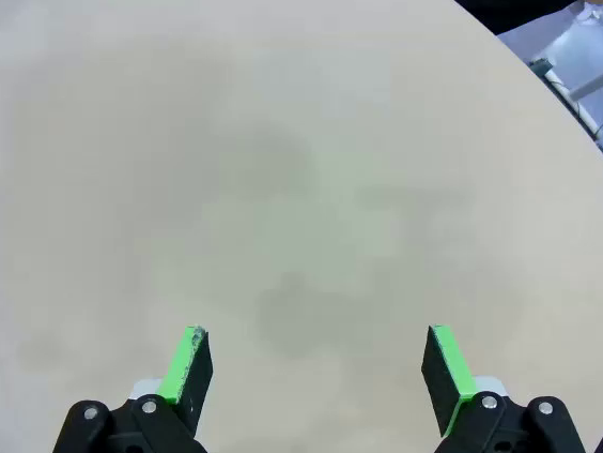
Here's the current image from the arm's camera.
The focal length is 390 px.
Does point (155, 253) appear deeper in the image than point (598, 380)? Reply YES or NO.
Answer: NO.
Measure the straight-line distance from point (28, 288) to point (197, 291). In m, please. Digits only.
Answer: 0.129
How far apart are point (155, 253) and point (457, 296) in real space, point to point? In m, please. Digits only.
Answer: 0.219
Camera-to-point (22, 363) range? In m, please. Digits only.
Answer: 0.219
